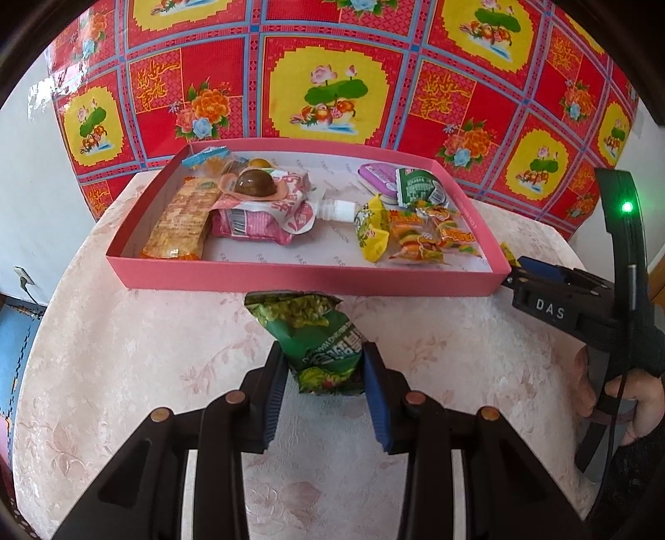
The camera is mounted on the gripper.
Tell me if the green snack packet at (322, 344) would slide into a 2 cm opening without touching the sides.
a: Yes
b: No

b

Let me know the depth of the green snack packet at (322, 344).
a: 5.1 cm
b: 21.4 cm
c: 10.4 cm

c

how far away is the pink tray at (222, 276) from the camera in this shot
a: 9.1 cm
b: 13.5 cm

b

